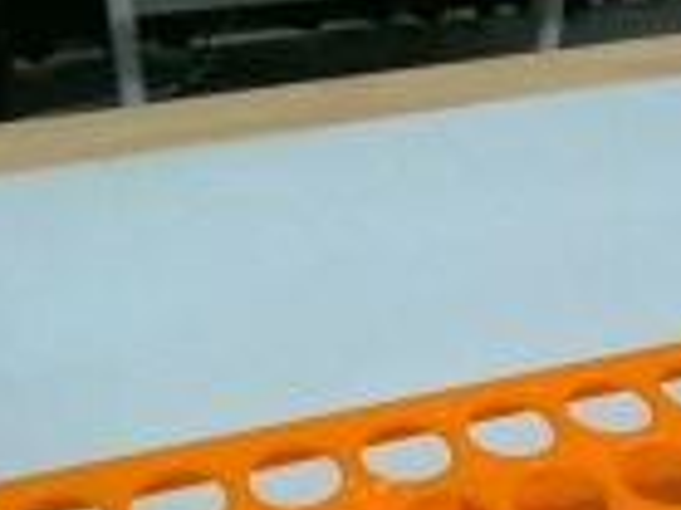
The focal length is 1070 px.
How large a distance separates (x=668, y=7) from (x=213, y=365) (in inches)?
95.01

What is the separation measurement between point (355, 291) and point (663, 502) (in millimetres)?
162

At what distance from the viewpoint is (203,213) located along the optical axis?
0.396 metres

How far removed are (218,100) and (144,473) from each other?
355 mm

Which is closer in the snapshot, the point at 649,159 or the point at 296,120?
the point at 649,159

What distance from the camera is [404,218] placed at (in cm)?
39.2

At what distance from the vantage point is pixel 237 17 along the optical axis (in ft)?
7.433

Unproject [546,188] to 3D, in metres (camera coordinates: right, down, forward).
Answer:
(0.080, -0.025, 0.412)

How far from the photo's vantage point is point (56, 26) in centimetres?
218.4

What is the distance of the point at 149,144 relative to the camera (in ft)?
1.612

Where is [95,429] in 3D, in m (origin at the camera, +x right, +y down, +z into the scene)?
(-0.067, 0.048, 0.291)

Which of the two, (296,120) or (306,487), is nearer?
(306,487)

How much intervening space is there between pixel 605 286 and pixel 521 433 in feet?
0.399

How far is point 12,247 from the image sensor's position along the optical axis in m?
0.377

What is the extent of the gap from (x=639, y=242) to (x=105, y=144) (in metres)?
0.246

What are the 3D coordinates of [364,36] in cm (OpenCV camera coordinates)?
(5.6, -46.4, 233.5)

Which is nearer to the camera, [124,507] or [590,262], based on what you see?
[124,507]

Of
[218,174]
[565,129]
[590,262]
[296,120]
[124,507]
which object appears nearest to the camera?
[124,507]

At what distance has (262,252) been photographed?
371 mm

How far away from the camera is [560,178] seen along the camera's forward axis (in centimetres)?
41.7

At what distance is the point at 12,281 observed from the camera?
358mm

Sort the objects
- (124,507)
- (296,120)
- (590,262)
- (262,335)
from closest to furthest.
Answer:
1. (124,507)
2. (262,335)
3. (590,262)
4. (296,120)

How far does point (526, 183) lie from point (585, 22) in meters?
2.126
